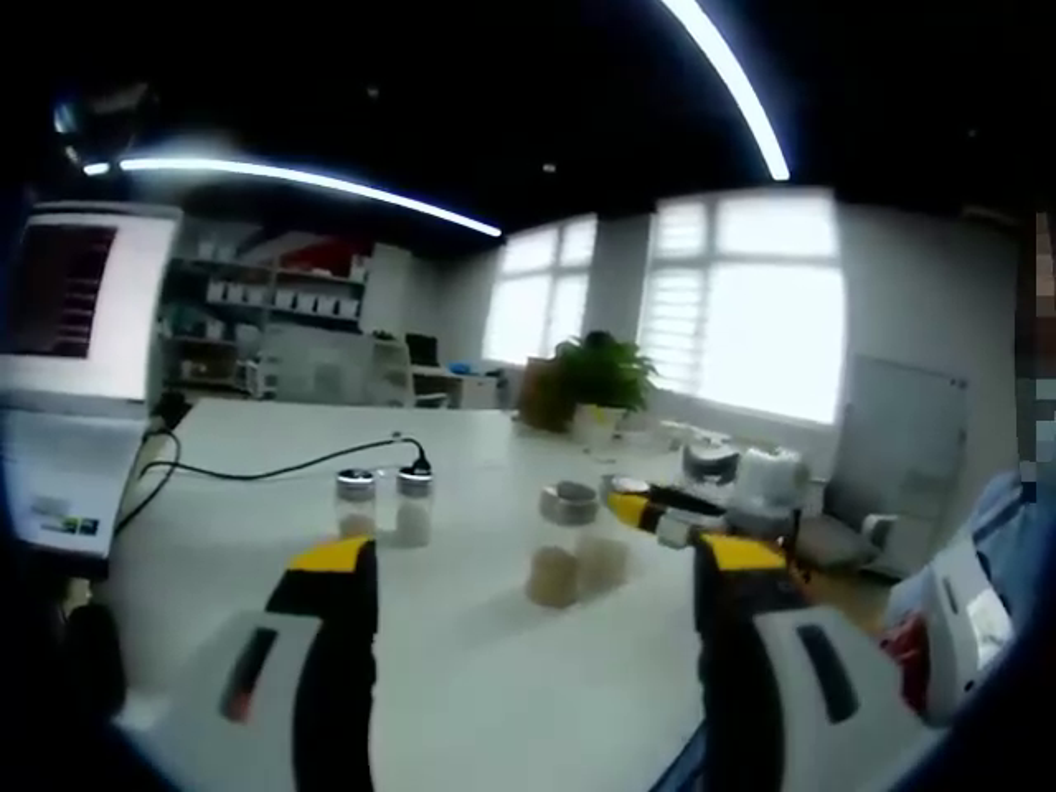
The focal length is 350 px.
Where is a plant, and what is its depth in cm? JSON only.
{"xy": [599, 370], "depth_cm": 108.4}
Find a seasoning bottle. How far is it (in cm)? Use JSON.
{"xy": [357, 499], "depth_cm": 31.3}
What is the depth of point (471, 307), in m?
4.865
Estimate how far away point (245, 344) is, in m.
2.870
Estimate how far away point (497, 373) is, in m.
3.795
